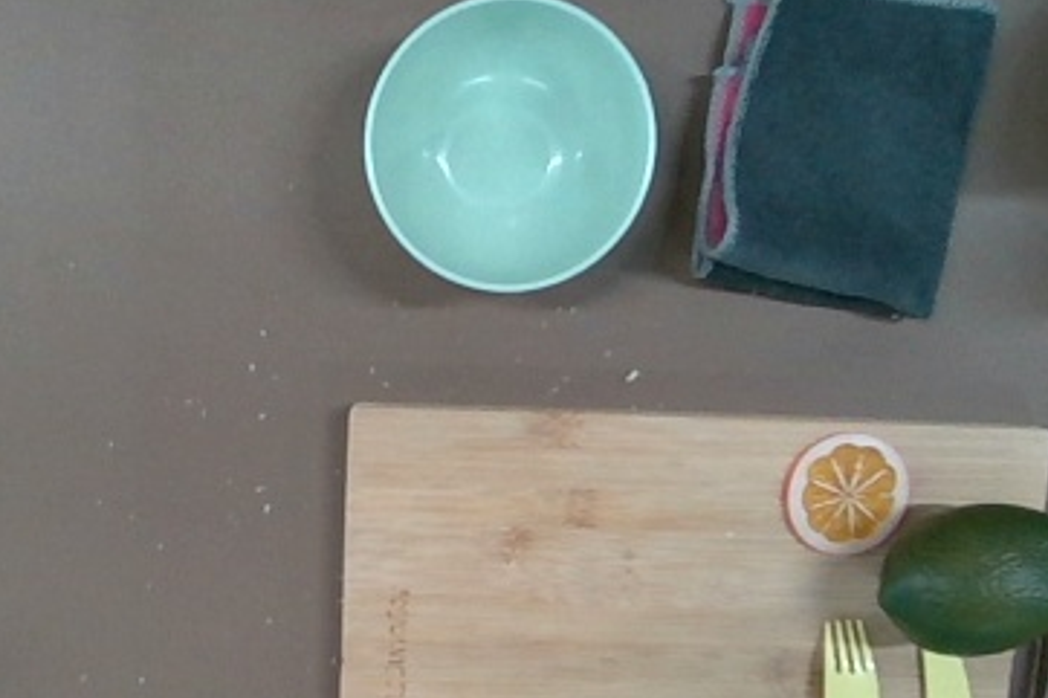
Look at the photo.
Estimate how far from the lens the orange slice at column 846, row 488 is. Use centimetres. 51.7 cm
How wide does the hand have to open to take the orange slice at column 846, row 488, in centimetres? 5.6 cm
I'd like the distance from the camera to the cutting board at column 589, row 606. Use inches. 21.1 in
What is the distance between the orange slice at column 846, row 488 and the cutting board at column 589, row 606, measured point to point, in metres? 0.131 m
